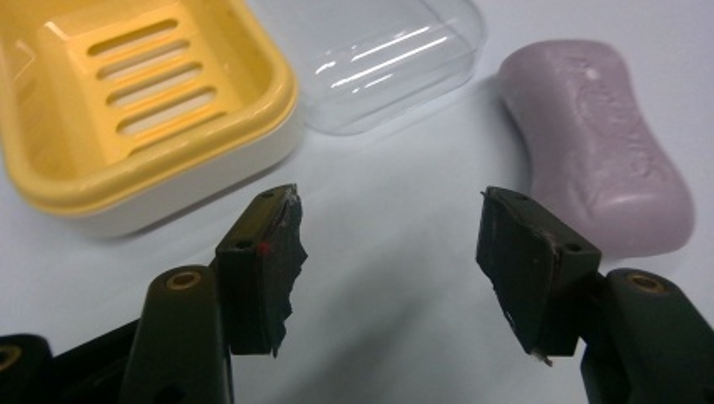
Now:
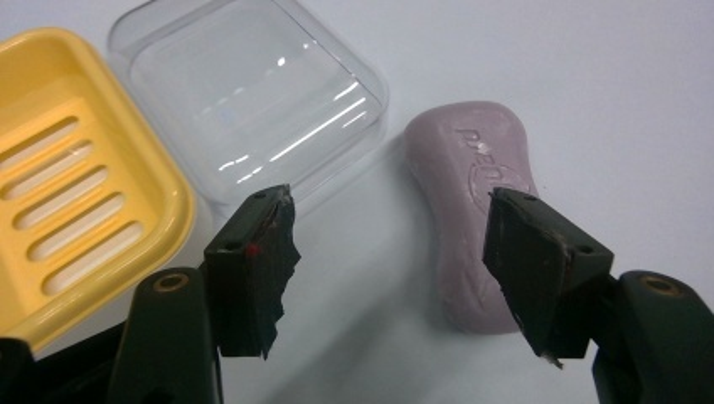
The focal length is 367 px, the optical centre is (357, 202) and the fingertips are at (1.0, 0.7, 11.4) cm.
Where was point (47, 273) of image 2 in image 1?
[134, 146]
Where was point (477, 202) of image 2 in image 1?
[586, 120]
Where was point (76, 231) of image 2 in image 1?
[165, 116]
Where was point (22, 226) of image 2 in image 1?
[115, 105]
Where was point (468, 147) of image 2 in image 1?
[577, 72]
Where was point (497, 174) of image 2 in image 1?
[607, 97]
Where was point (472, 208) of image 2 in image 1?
[582, 125]
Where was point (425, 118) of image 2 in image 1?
[528, 49]
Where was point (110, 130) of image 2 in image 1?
[209, 32]
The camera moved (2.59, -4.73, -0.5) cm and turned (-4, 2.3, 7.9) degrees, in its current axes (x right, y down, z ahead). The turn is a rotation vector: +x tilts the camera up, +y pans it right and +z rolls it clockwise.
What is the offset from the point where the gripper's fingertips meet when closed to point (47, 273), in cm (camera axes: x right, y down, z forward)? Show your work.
Match in image 1: (134, 146)
Lens distortion: small
Without the rotation = (134, 146) rotated by (4, -2.3, -7.9) degrees = (103, 151)
Shift in y = 151 - 273 = -122 px
Pixels from centre = 151 - 202 = -51 px
Depth = (focal length * move down - pixels from centre * move ahead) / shift = (367 * (-4.73) - (-51) * (-0.5)) / (-122) = (-1735.91 - 25.5) / (-122) = -1761.41 / (-122) = 14.4 cm
Right of the camera ≈ -12.3 cm
Down from the camera ≈ 2.8 cm
Offset = (right, down, depth) - fingertips = (-12.3, 2.8, 14.4) - (1.0, 0.7, 11.4) = (-13.3, 2.1, 3.0) cm
Would the fingertips close on that exact spot? no
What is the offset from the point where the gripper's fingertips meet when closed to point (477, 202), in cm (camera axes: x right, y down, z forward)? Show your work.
Match in image 1: (586, 120)
Lens distortion: small
Without the rotation = (586, 120) rotated by (4, -2.3, -7.9) degrees = (556, 65)
Shift in y = 65 - 202 = -137 px
Pixels from centre = 65 - 202 = -137 px
Depth = (focal length * move down - pixels from centre * move ahead) / shift = (367 * (-4.73) - (-137) * (-0.5)) / (-137) = (-1735.91 - 68.5) / (-137) = -1804.41 / (-137) = 13.2 cm
Right of the camera = (x - centre x) * depth / focal length = (477 - 357) * 13.2 / 367 = 4.3 cm
Down from the camera = (y - centre y) * depth / focal length = (202 - 202) * 13.2 / 367 = 0.0 cm
Offset = (right, down, depth) - fingertips = (4.3, 0.0, 13.2) - (1.0, 0.7, 11.4) = (3.3, -0.7, 1.8) cm
Would the fingertips close on that exact spot? no
